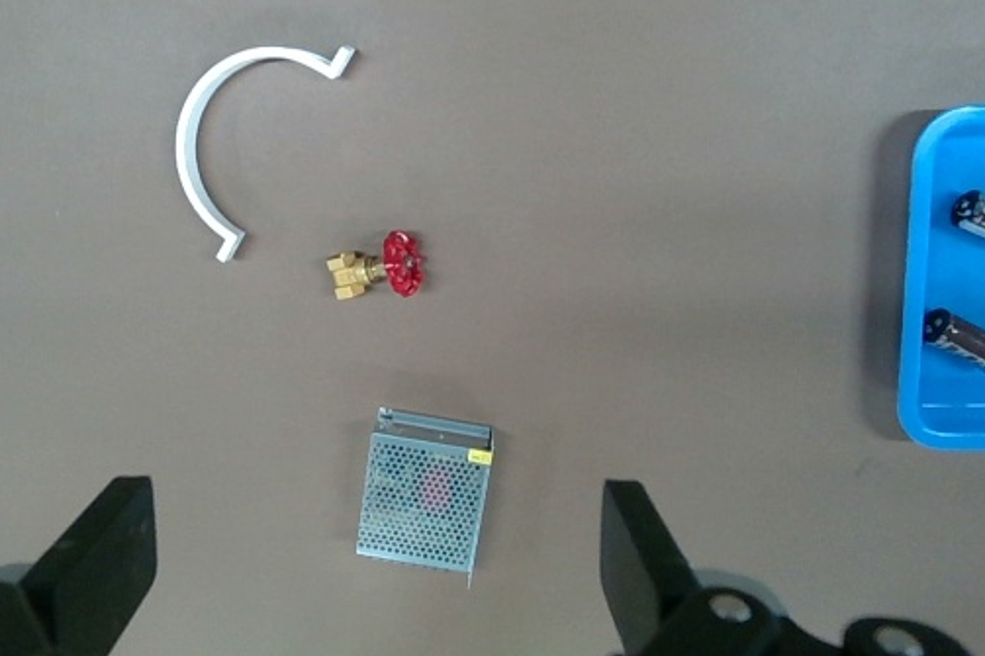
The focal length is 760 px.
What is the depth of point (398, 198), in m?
0.62
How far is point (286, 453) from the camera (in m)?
0.66
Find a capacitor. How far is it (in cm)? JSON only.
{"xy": [948, 333], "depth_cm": 57.4}
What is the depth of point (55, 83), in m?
0.63
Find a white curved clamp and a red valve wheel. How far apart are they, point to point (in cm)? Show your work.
White curved clamp: pixel (194, 108), depth ≈ 60.4 cm
Red valve wheel: pixel (404, 261), depth ≈ 58.2 cm
Difference in the image plane ≈ 20.7 cm
Depth difference = 60.4 - 58.2 = 2.2 cm
Straight-line distance = sqrt(difference in the image plane^2 + depth difference^2) = sqrt(20.7^2 + 2.2^2) = 20.8 cm
